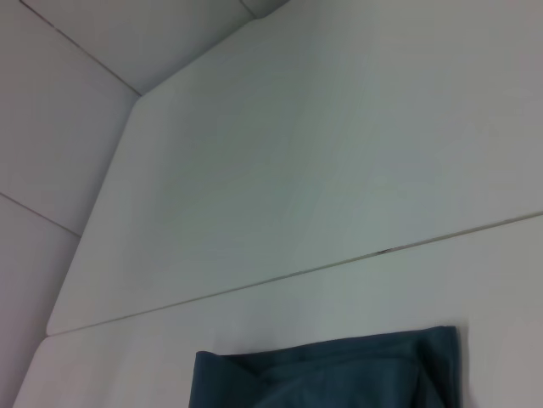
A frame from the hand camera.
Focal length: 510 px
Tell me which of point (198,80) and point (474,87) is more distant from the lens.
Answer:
point (198,80)
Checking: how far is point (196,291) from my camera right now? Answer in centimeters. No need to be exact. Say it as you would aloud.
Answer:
sixty-eight centimetres
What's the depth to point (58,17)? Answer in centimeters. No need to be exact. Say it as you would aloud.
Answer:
one hundred twelve centimetres
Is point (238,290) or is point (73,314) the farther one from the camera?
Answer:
point (73,314)
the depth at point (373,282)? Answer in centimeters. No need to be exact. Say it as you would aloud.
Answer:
forty-nine centimetres
